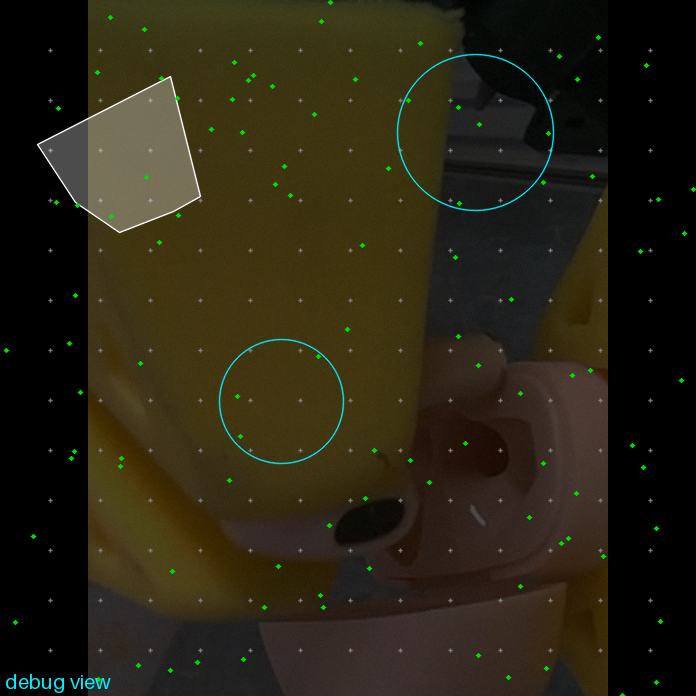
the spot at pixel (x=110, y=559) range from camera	2.9 in
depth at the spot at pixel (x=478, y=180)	24.8 in
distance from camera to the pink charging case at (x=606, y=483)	2.7 in
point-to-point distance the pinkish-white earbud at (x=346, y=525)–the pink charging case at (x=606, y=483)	0.9 in
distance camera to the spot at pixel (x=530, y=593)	2.6 in
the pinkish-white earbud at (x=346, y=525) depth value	2.4 in
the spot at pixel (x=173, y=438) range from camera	2.1 in
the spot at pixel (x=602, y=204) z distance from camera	3.0 in
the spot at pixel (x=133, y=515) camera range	2.7 in
